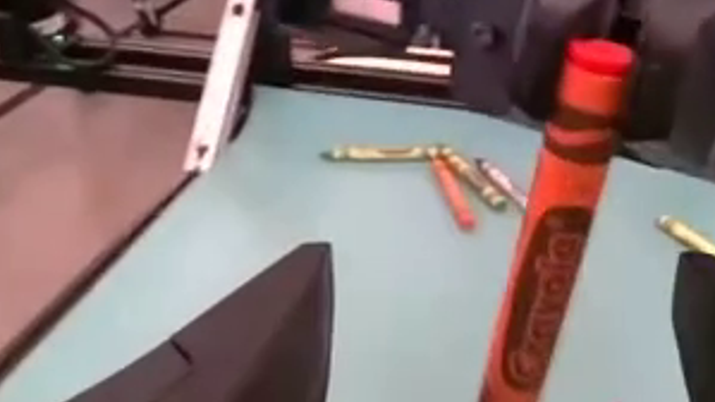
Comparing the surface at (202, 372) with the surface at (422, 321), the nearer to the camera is the surface at (202, 372).
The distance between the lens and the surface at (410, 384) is 40.2cm.
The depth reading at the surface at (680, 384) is 39.2cm.
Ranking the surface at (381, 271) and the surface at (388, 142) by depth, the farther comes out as the surface at (388, 142).
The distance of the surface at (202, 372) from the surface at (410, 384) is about 34.0cm.
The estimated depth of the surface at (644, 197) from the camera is 54.0cm.
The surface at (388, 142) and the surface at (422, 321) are 20.9cm apart.
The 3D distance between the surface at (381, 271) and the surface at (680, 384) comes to 18.4cm.
